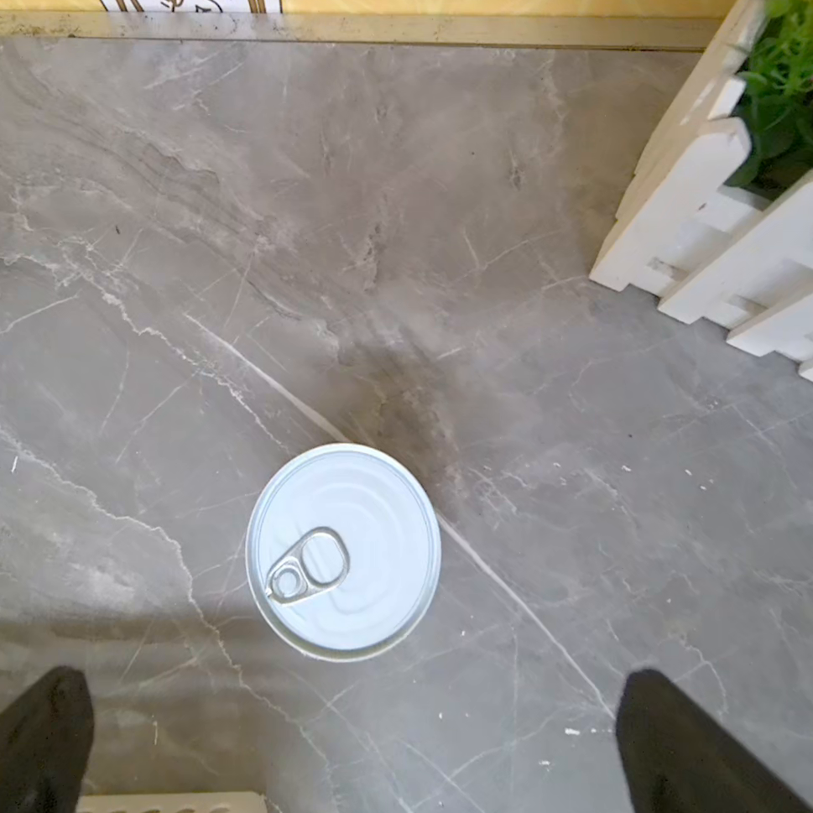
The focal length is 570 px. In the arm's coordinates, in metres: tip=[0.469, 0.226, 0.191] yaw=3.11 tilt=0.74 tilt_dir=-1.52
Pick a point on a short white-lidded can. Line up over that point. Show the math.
Short white-lidded can: at (340, 556)
Where the gripper would land: (369, 616)
Error right in the image ≈ -0.011 m
Error up in the image ≈ 0.020 m
Image right, in the arm's axes = (cos(yaw), sin(yaw)) = (cos(3.11), sin(3.11)) = (-1.000, 0.032)
Image up, in the arm's axes = (-sin(yaw), cos(yaw)) = (-0.032, -1.000)
Move = error right * image right + error up * image up = -0.011 * (-1.000, 0.032) + 0.020 * (-0.032, -1.000) = (0.010, -0.020) m
Target = tip + move = (0.469, 0.226) + (0.010, -0.020) = (0.479, 0.206) m
Length of the move = sqrt(0.010^2 + (-0.020)^2) = 0.022 m
Lined up before the move (within 0.02 m)? 0.022 >= 0.02, so no
